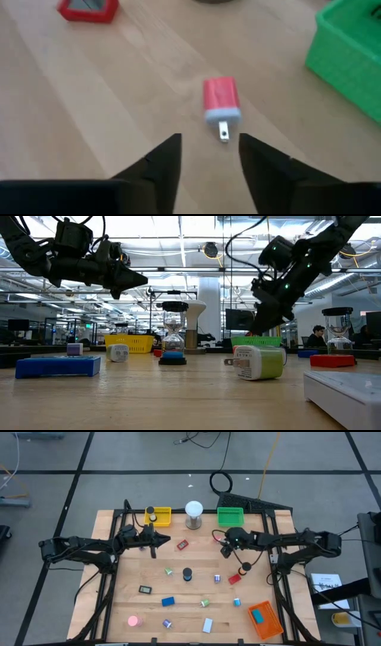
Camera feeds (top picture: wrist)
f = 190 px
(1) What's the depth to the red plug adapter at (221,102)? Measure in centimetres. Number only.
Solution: 15.1
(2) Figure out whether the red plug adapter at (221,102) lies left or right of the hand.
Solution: right
